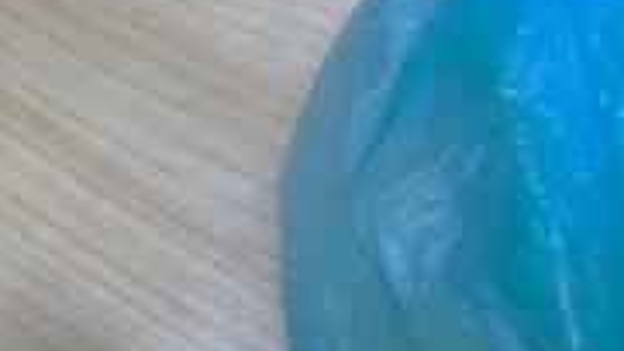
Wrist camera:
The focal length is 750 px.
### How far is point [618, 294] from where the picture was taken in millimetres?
88mm

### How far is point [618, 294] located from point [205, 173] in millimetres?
61mm

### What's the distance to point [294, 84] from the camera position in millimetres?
126mm

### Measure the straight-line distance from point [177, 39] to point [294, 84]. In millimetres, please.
22mm

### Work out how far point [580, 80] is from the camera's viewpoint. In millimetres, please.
99mm

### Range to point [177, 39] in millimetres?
130mm

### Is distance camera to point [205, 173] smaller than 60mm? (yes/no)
No

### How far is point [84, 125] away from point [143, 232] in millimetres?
22mm

